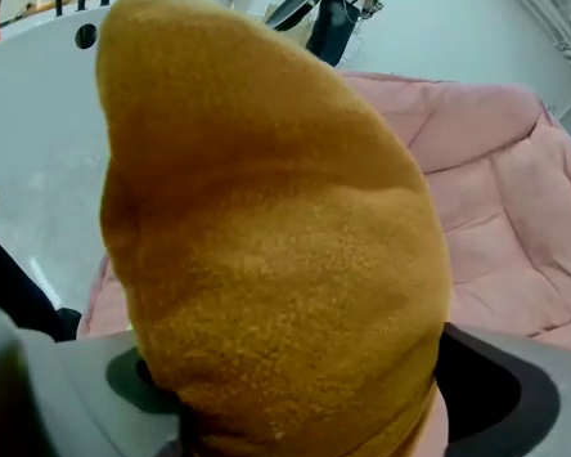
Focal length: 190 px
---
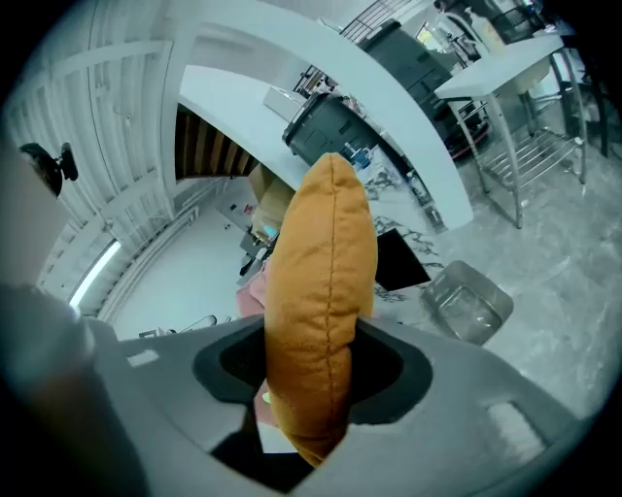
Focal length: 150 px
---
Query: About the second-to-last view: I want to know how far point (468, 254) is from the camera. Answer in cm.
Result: 23.2 cm
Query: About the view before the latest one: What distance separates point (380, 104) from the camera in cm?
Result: 27.9 cm
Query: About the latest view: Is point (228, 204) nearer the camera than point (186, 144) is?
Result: no
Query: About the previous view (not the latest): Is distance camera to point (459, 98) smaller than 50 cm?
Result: yes
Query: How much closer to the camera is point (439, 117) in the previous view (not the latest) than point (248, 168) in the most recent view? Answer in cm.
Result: 244.2 cm
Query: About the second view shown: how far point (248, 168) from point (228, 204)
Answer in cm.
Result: 144.3 cm
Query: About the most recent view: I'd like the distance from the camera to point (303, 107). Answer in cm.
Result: 78.5 cm
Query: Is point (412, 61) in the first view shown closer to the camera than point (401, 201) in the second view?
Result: no
